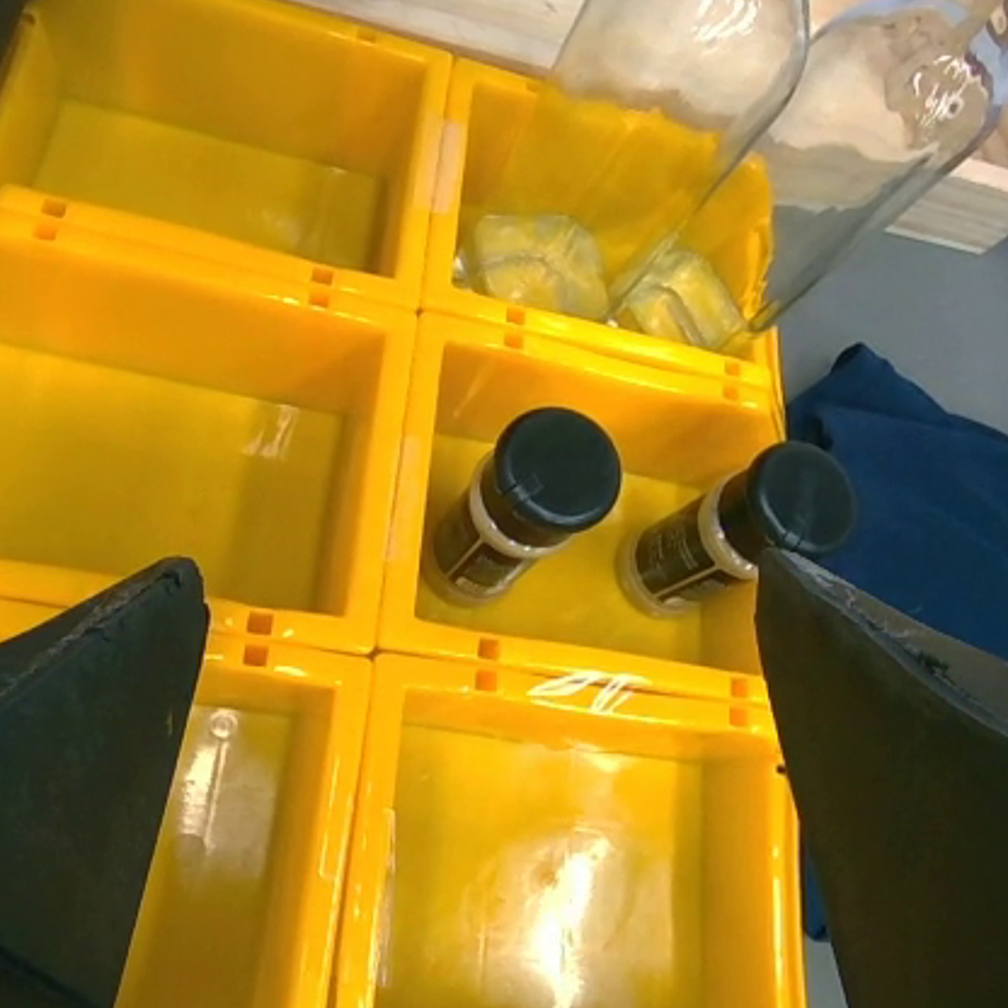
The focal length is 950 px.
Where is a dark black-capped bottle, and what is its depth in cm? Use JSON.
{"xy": [546, 488], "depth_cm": 28.7}
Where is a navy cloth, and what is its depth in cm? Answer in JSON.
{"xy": [982, 536], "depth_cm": 43.3}
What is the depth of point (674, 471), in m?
0.415
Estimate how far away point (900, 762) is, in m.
0.096
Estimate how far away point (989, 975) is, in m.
0.079
